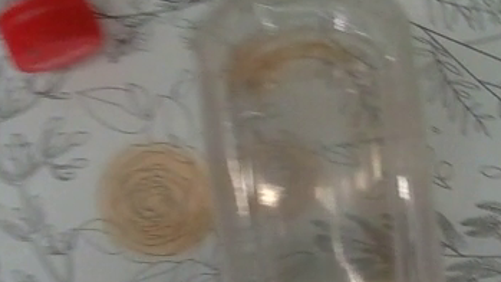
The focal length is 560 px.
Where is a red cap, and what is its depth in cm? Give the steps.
Pixel: (48, 28)
Edges: (7, 49), (94, 8)
Span in pixels = sqrt((94 - 7)^2 + (49 - 8)^2) = 96 px
Physical span: about 2.9 cm
Distance from the camera = focal length * physical span / span in pixels = 560 * 2.9 / 96 = 16.9 cm
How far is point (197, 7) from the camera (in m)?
0.19
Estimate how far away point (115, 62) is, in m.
0.19
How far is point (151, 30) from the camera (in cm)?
19.1
